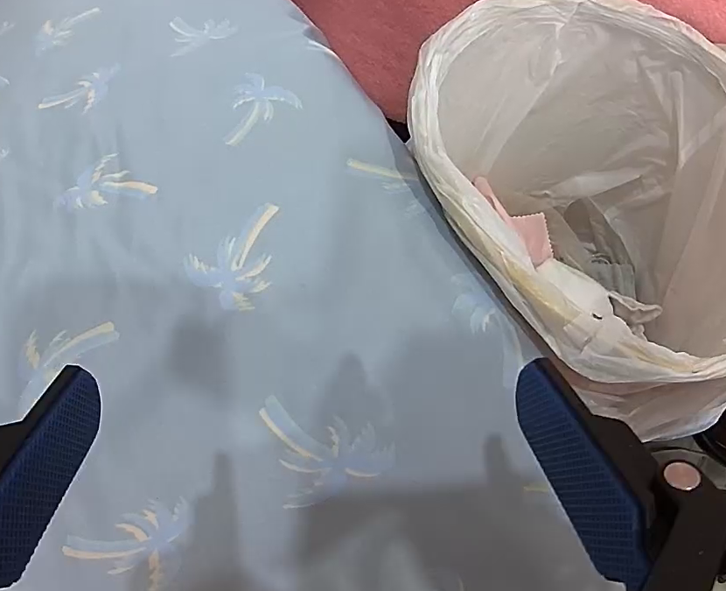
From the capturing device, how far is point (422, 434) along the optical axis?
19.8cm

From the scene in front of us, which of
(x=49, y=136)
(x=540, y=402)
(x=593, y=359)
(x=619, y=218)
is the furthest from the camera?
(x=619, y=218)

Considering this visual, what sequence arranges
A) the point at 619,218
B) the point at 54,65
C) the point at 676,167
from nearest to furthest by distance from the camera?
the point at 54,65 → the point at 676,167 → the point at 619,218

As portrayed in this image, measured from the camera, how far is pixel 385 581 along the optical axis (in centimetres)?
17.6

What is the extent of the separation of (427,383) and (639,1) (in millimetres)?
279

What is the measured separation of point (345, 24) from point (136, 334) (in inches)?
13.88

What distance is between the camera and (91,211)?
0.801 feet

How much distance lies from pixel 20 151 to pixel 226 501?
23.4cm

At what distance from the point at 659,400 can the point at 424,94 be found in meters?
0.176

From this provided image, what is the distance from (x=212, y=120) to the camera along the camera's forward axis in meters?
0.268

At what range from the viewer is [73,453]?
0.098 m

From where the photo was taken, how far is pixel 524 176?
1.373 ft

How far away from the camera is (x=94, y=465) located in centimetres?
19.2

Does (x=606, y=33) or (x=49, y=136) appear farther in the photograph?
(x=606, y=33)

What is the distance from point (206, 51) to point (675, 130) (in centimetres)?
32.6

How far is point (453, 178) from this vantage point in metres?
0.222

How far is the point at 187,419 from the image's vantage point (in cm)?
20.2

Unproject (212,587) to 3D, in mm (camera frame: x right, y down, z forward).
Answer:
(-52, 111, 174)

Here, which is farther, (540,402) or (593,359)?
(593,359)

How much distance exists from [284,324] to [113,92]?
7.39 inches

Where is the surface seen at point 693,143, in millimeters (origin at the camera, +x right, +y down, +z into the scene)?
(236, -96, 317)

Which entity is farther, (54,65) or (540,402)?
(54,65)

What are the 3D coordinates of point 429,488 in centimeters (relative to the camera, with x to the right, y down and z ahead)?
(2.5, 7.2, 19.0)
